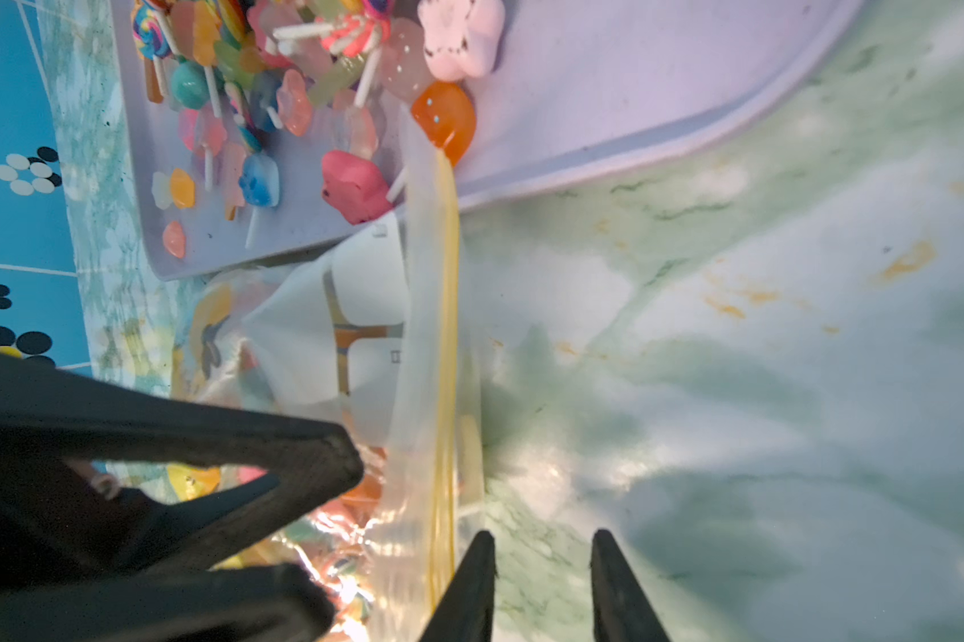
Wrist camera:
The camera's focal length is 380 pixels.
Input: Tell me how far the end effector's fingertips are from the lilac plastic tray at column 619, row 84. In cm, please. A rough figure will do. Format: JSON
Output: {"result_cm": 11}
